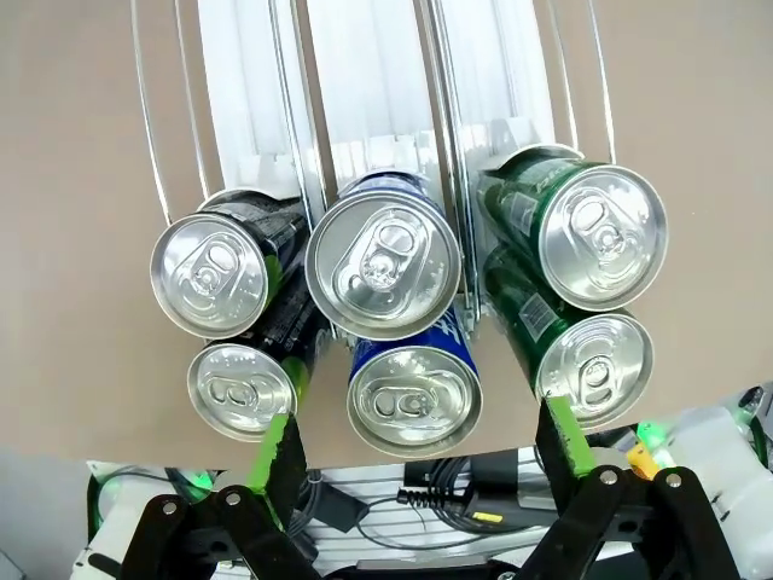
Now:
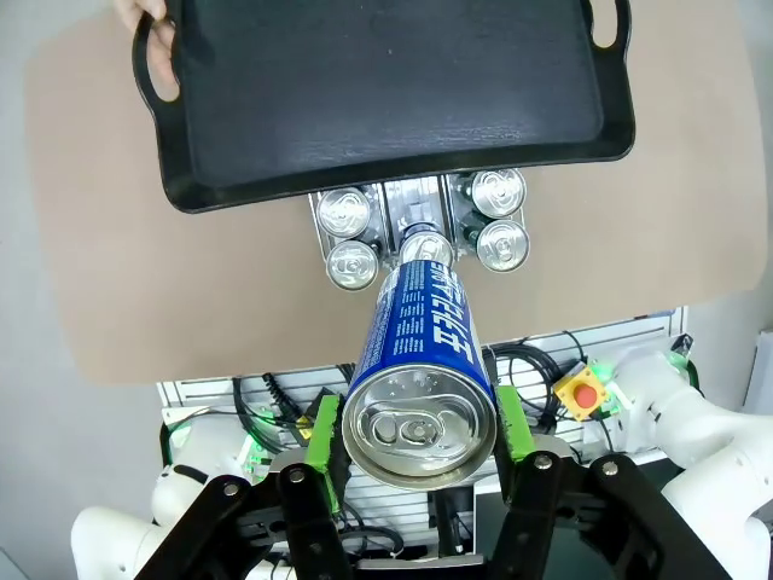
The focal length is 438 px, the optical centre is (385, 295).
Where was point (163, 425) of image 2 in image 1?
[92, 478]
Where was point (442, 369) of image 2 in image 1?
moved
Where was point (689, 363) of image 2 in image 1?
[754, 420]
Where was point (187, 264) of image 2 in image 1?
[50, 311]
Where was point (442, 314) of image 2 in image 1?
moved
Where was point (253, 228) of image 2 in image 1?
[123, 262]
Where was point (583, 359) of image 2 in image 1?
[632, 423]
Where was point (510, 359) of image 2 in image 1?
hidden
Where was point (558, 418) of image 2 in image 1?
hidden
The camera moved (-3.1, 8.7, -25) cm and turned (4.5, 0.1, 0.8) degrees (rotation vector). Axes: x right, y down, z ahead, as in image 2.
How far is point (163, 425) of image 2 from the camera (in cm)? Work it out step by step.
Same point in image 1: (92, 478)
Lens distortion: too large to triangulate
Estimated depth ≈ 79.4 cm
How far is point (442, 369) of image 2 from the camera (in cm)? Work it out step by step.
Same point in image 1: it moved, so can't triangulate
Estimated depth ≈ 12.7 cm
